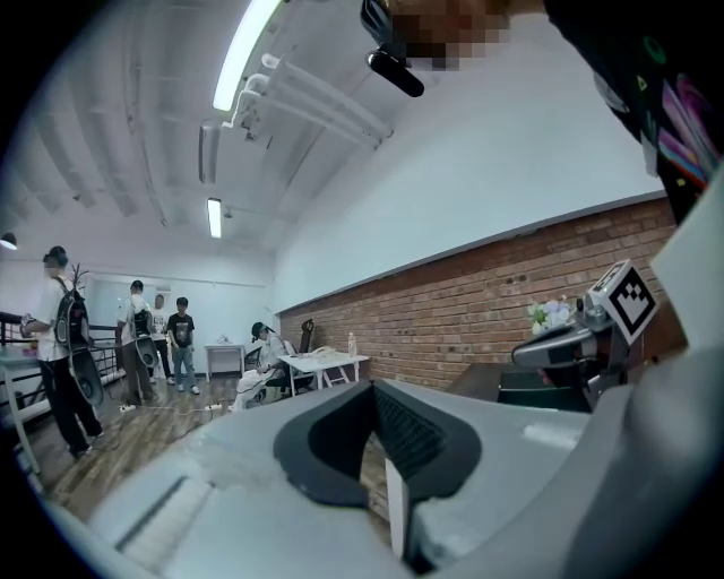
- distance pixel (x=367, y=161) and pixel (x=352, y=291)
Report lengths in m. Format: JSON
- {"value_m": 1.38}
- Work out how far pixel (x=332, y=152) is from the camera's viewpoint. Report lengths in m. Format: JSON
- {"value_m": 1.71}
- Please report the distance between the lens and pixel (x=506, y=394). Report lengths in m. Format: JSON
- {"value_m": 0.36}
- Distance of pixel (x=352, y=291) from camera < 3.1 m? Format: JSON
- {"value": true}
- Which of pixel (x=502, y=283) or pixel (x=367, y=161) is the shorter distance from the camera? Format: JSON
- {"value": "pixel (x=502, y=283)"}
